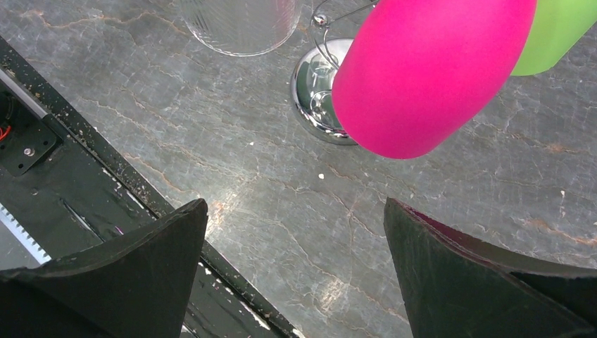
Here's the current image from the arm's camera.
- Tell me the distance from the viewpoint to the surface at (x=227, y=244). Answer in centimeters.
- In this image, the depth of the surface at (x=227, y=244) is roughly 36.0 cm.
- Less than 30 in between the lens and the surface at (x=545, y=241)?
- yep
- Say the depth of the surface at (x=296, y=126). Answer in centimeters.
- From the lens, the surface at (x=296, y=126) is about 39.4 cm away.
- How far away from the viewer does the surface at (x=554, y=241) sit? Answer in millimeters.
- Looking through the camera, the surface at (x=554, y=241) is about 346 mm away.
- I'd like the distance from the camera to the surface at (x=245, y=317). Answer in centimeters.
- The distance between the lens and the surface at (x=245, y=317) is 33.8 cm.
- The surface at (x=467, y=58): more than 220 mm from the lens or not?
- nope
